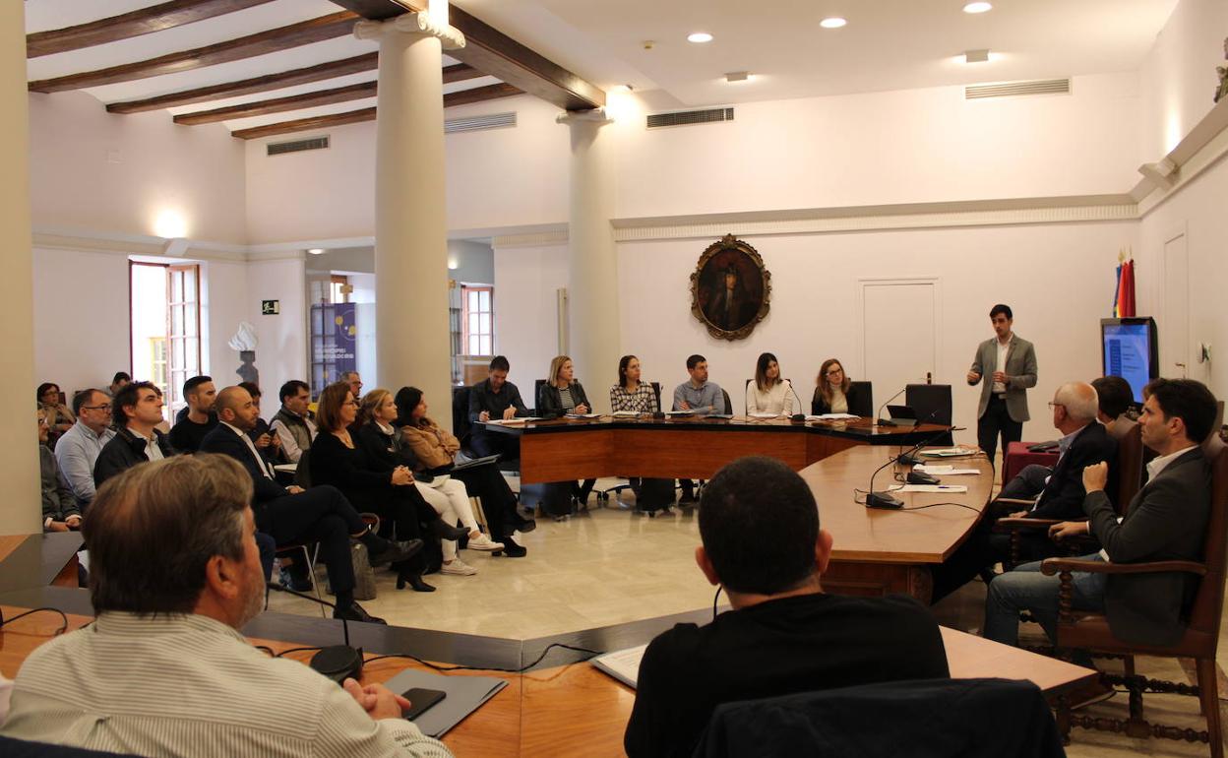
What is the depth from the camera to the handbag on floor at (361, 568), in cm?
524.6
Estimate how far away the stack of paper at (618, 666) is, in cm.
200.8
